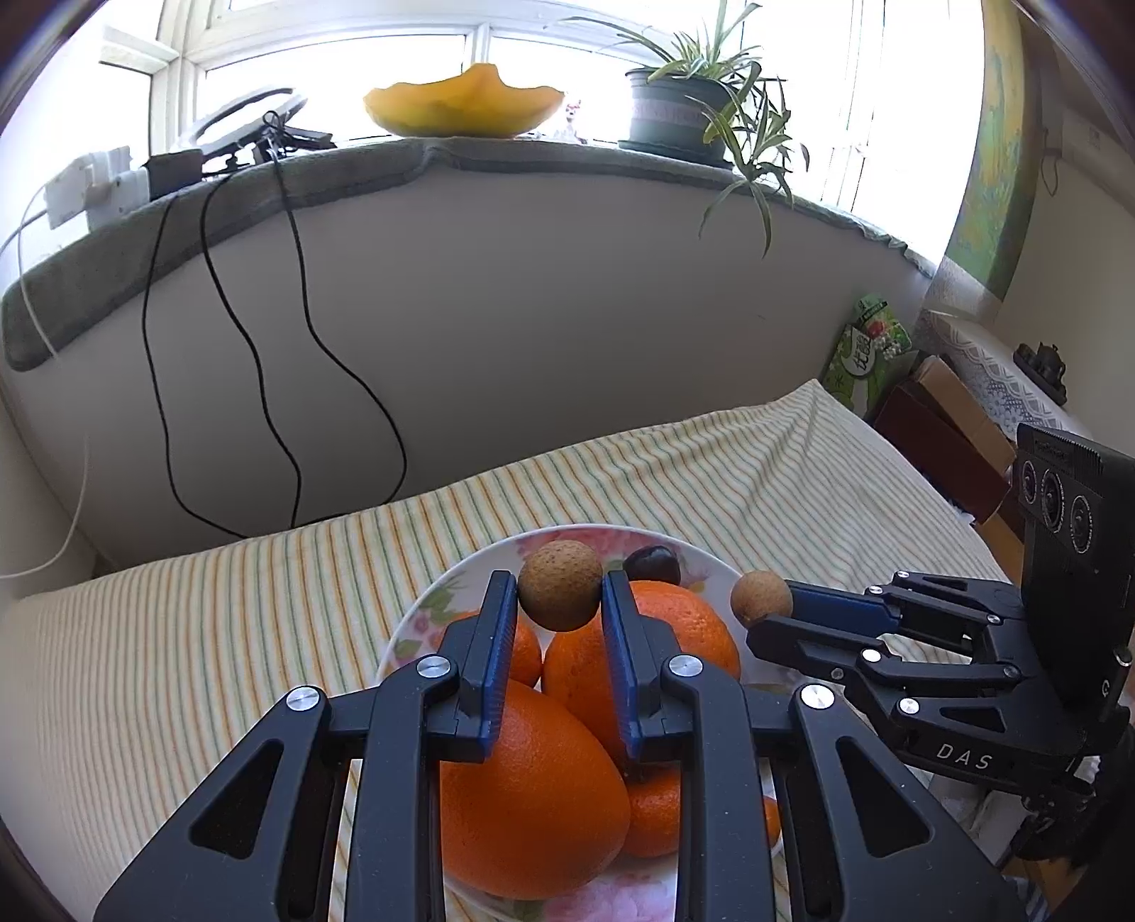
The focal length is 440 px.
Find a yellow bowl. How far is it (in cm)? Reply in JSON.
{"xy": [462, 107], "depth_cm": 23.9}
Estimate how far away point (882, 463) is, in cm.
31.1
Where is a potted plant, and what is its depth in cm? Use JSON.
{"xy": [682, 107], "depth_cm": 34.2}
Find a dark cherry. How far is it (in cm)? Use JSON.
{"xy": [651, 562], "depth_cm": 18.0}
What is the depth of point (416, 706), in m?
0.065
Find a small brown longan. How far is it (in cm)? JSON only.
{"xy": [561, 584], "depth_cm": 11.3}
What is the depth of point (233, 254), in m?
0.217
